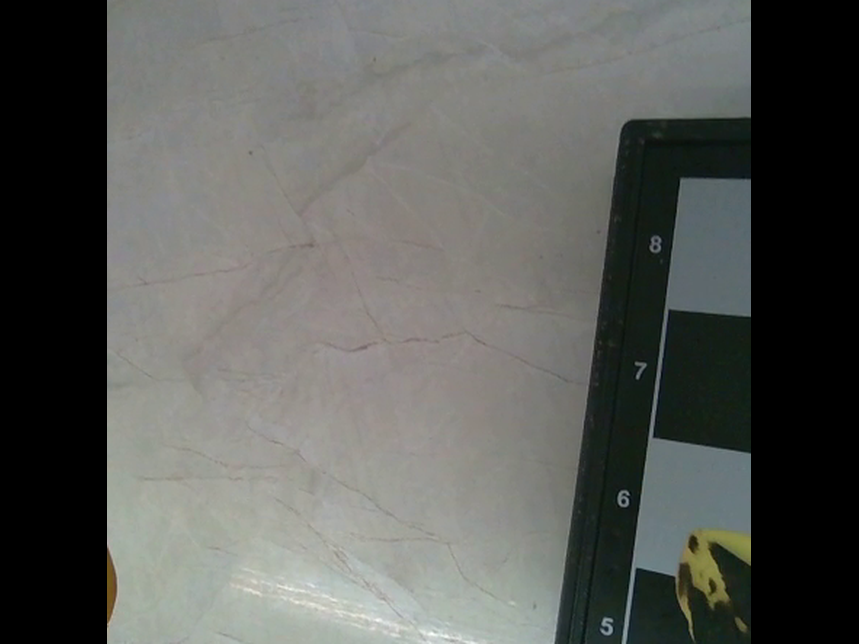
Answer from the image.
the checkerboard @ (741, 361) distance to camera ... 166 mm
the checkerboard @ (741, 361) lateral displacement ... Right by 102 mm
